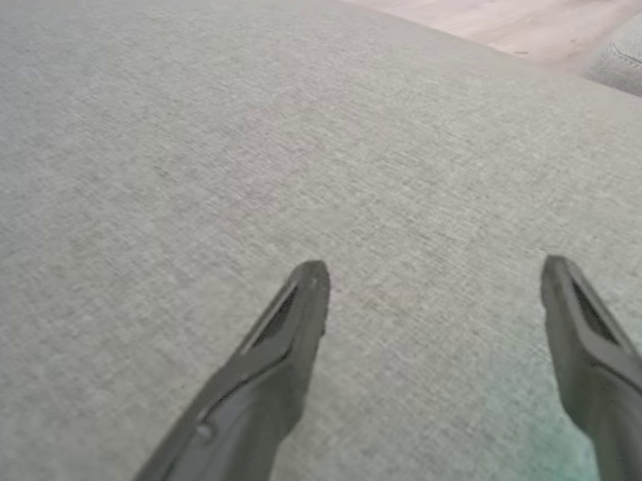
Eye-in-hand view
In this photo, of pixel x=74, y=152 and pixel x=478, y=88, the one closer to the camera is pixel x=74, y=152.
Seen from the camera, pixel x=488, y=131 lies at a depth of 190 mm.
Between pixel x=291, y=264 and pixel x=142, y=5, the one more in the foreground is pixel x=291, y=264.
